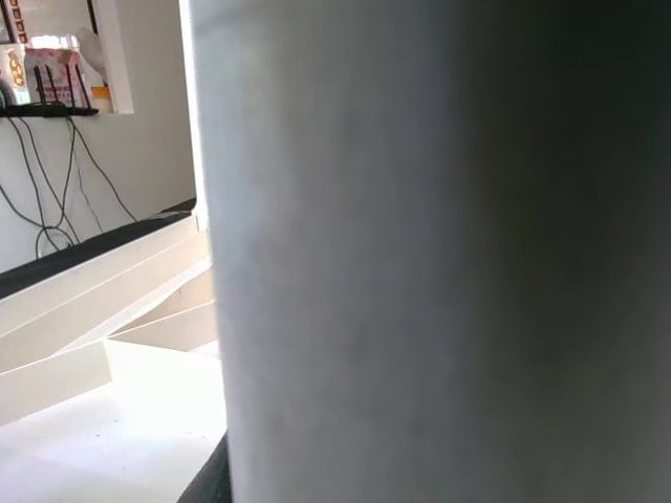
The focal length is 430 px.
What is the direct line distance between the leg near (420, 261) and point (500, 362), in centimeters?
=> roughly 2.1 cm
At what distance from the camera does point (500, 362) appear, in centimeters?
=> That's 6.6 cm.
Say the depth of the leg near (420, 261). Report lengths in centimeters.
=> Close to 6.4 cm.
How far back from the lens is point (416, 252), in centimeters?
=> 6.3 cm, roughly.
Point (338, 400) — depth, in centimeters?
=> About 5.9 cm.
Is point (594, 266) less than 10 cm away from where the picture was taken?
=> yes
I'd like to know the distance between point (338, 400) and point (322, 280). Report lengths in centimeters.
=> Somewhere around 1.7 cm.
